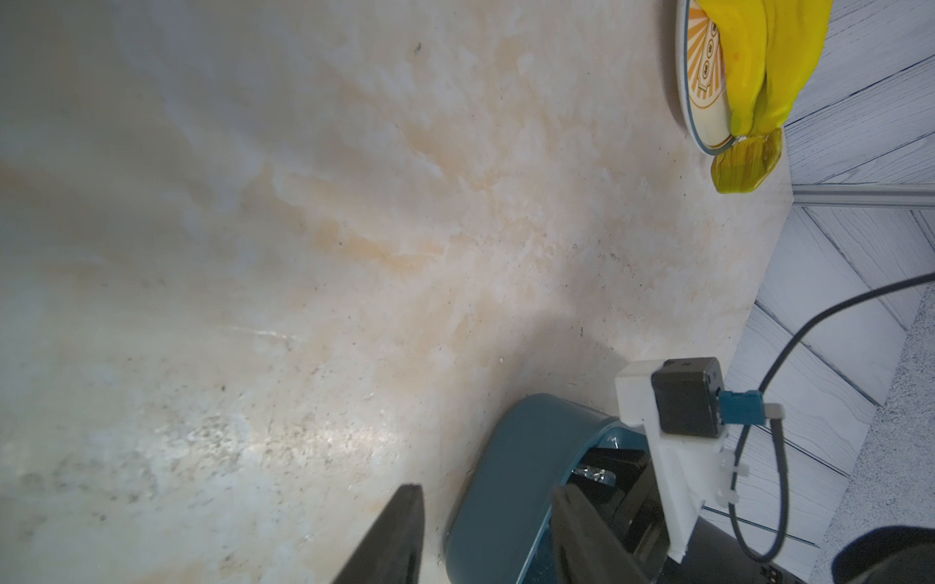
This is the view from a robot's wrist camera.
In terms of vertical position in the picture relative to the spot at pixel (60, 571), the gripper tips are further up.
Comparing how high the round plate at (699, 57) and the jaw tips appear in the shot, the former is higher.
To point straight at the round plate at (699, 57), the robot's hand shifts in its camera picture up.
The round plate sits 0.262 meters from the camera.
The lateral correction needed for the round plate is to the right.
